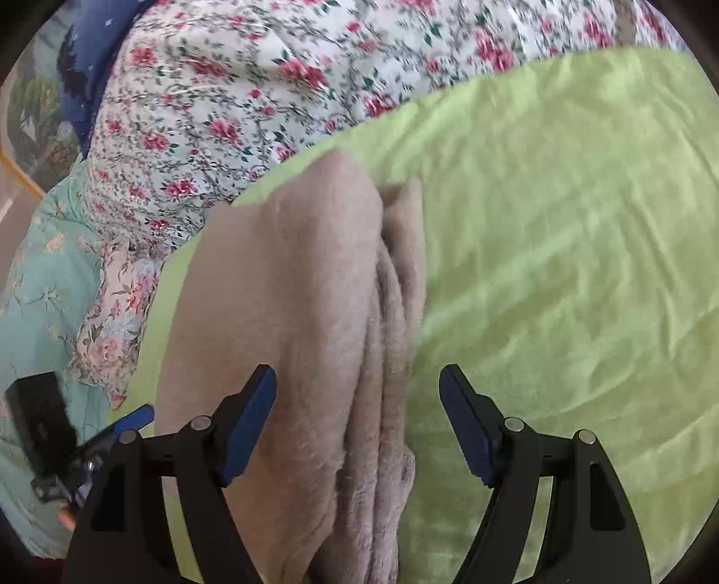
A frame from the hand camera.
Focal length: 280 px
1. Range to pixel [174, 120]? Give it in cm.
25.1
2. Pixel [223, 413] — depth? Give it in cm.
7.6
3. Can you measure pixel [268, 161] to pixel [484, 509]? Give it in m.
0.412
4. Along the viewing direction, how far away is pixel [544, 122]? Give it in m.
0.131
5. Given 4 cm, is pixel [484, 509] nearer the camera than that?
No.
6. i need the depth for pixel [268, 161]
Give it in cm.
33.4
